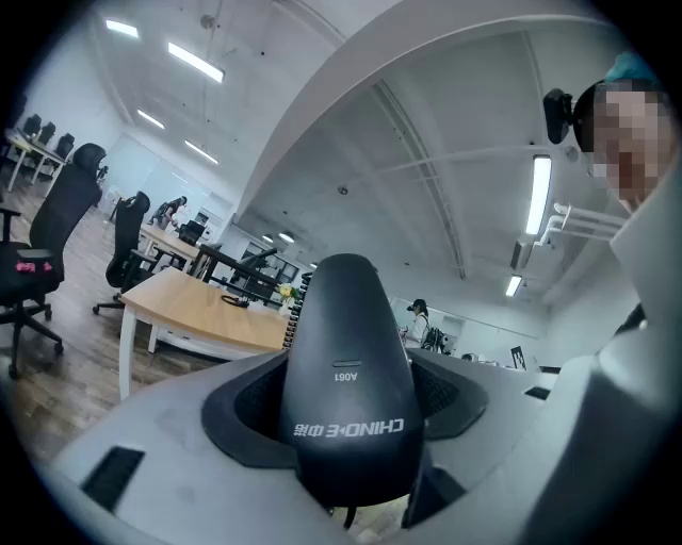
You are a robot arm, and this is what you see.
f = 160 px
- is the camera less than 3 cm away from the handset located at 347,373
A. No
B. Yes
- A
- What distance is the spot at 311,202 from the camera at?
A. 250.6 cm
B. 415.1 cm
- B
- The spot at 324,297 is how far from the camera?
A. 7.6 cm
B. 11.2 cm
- B
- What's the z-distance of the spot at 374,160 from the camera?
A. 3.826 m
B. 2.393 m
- B
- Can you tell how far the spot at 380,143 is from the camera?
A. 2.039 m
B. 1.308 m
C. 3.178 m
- A
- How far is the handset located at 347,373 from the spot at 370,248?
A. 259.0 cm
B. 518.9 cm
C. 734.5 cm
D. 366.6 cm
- B
